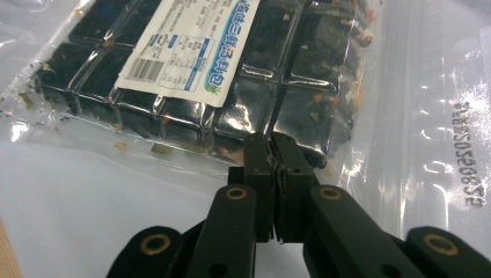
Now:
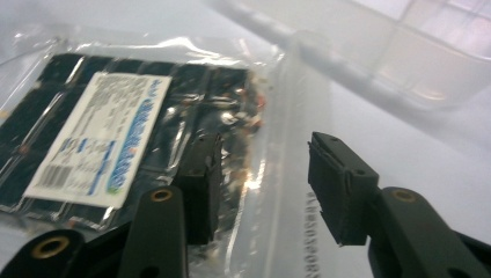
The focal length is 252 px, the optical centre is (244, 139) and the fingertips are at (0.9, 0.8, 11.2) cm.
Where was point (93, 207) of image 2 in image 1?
[192, 102]
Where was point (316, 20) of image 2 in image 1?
out of view
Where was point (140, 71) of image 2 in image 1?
out of view
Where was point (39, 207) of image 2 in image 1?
[132, 99]
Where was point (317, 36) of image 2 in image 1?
out of view
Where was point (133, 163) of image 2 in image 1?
[231, 64]
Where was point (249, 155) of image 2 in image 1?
[361, 69]
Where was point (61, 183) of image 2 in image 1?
[154, 77]
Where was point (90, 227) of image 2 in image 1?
[192, 122]
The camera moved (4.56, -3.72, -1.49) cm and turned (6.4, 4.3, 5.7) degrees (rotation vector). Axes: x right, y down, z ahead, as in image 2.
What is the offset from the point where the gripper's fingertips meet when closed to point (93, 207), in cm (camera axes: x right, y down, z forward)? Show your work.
Match in image 1: (192, 102)
Lens distortion: small
With the camera's turn undone = (192, 102) rotated by (-6.4, -4.3, -5.7) degrees = (170, 136)
Shift in x = 170 − 93 = 77 px
Pixels from centre = 170 − 244 = -74 px
Depth = (focal length × move right − pixels from centre × move ahead) / shift = (252 × 4.56 − (-74) × (-1.49)) / 77 = (1149.12 − 110.26) / 77 = 1038.86 / 77 = 13.5 cm
Right of the camera = (x − centre x) × depth / focal length = (93 − 244) × 13.5 / 252 = -8.1 cm
Down from the camera = (y − centre y) × depth / focal length = (207 − 139) × 13.5 / 252 = 3.6 cm
Offset = (right, down, depth) − fingertips = (-8.1, 3.6, 13.5) − (0.9, 0.8, 11.2) = (-9.0, 2.8, 2.3) cm
Would the fingertips close on that exact spot? no
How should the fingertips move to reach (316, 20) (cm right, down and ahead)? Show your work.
Match in image 1: out of view, so can't triangulate
Estimated depth ≈ 19.4 cm
Right of the camera ≈ 5.6 cm
Down from the camera ≈ -9.3 cm
Offset = (right, down, depth) − fingertips = (5.6, -9.3, 19.4) − (0.9, 0.8, 11.2) = (4.7, -10.1, 8.2) cm
Would the fingertips close on that exact spot? no
